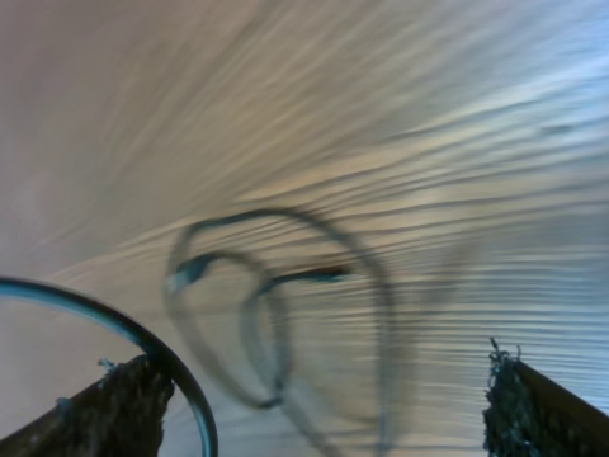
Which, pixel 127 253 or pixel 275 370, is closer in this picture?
pixel 275 370

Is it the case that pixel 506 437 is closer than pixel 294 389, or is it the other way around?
pixel 506 437

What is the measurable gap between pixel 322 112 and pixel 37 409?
35.83 inches

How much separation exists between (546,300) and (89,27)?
0.388 m

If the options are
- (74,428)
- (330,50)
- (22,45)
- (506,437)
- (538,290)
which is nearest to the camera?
(74,428)

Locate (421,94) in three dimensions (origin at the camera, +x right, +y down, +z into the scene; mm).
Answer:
(53, -60, 180)

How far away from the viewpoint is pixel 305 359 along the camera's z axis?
0.922ft

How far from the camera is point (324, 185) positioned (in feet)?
0.755

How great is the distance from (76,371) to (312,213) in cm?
56.6

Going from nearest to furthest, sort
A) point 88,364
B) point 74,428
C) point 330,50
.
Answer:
point 74,428 → point 330,50 → point 88,364

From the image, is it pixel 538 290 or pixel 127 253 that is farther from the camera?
pixel 127 253

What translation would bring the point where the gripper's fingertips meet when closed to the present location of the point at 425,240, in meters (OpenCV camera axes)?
(0.052, -0.029, 0.102)

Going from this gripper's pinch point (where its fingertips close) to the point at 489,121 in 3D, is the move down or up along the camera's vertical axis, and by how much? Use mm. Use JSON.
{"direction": "up", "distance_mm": 79}

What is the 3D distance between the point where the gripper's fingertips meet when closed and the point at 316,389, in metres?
0.201

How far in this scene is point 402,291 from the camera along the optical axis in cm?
21.4

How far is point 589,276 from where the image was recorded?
153 millimetres

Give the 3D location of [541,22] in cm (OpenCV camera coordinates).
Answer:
(8.6, -7.5, 14.2)

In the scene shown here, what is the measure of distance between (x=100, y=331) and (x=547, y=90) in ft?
1.762

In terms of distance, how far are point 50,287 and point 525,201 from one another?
63.8 cm

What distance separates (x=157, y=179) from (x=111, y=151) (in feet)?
0.244

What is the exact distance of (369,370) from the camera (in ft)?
0.801

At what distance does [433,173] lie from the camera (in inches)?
7.30

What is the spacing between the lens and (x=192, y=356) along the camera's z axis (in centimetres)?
38.5

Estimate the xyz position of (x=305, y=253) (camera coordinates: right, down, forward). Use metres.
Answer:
(0.001, 0.015, 0.254)

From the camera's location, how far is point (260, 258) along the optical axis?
0.929 feet

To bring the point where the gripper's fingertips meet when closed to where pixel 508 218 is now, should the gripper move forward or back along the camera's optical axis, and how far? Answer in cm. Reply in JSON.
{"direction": "forward", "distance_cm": 7.4}

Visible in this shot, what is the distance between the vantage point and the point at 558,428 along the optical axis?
0.215ft
